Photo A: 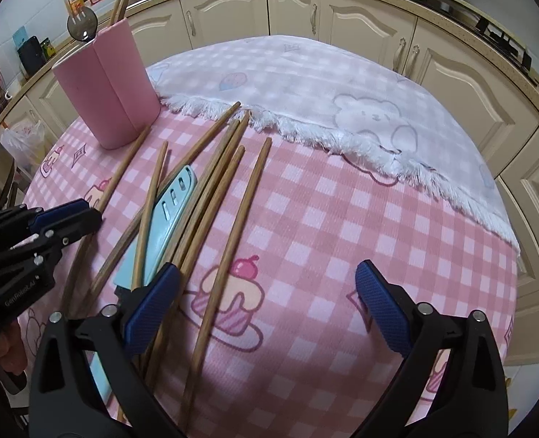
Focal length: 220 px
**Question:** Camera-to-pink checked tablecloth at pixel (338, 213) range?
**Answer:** 13.2cm.

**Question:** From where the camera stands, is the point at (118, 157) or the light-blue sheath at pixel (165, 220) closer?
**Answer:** The light-blue sheath at pixel (165, 220).

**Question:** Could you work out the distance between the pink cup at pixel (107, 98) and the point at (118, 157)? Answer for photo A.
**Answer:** 5.8cm.

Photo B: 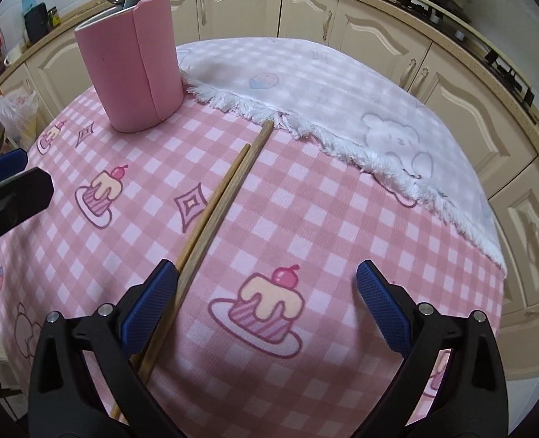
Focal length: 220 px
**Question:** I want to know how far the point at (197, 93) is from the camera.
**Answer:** 17.4cm.

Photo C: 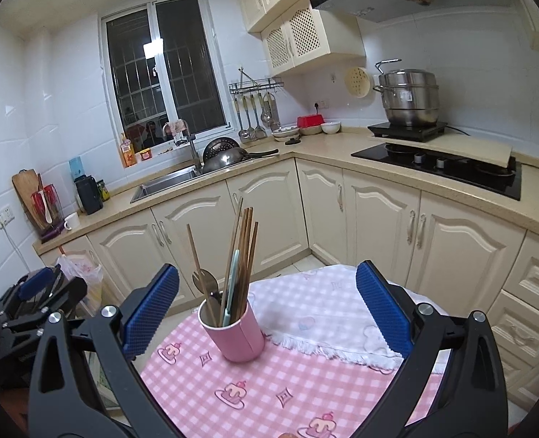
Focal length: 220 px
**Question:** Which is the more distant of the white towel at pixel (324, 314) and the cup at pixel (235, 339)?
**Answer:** The white towel.

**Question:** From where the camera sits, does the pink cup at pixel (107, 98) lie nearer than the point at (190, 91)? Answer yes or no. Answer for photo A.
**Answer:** Yes.

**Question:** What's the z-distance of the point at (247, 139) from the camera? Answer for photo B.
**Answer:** 16.2cm.

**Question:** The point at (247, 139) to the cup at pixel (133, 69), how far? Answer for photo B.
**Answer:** 10.6cm.

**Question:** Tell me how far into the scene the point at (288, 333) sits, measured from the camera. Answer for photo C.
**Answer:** 35.8cm.

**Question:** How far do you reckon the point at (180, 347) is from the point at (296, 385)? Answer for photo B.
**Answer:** 6.7cm.

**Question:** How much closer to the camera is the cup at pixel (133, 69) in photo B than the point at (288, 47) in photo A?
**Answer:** 11.6cm.

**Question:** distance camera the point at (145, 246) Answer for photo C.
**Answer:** 106.8cm.

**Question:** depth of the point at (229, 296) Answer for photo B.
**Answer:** 11.6cm.

